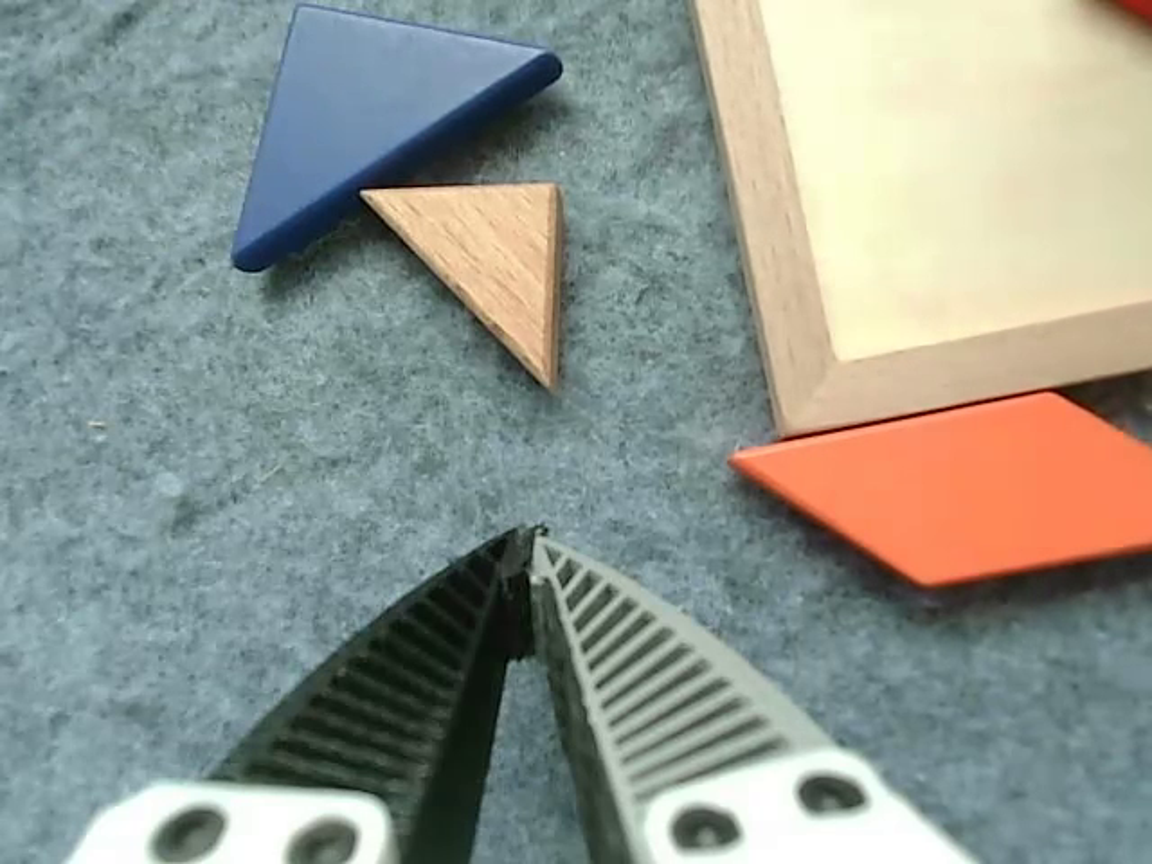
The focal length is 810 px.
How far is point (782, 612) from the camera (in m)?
0.131
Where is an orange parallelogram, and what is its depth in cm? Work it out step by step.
Pixel: (1017, 485)
Edge pixels: (934, 415), (962, 580)
Size in pixels = sqrt((962 - 934)^2 + (580 - 415)^2) = 167 px
True size ≈ 2.4 cm
Distance from the camera = focal length * true size / size in pixels = 810 * 2.4 / 167 = 11.6 cm
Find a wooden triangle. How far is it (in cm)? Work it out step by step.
Pixel: (486, 238)
Edge pixels: (456, 292), (559, 192)
Size in pixels = sqrt((559 - 456)^2 + (292 - 192)^2) = 144 px
True size ≈ 2.4 cm
Distance from the camera = focal length * true size / size in pixels = 810 * 2.4 / 144 = 13.5 cm
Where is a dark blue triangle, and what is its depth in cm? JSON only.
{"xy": [373, 94], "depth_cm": 13.7}
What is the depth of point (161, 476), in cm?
14.8
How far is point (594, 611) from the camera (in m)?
0.107
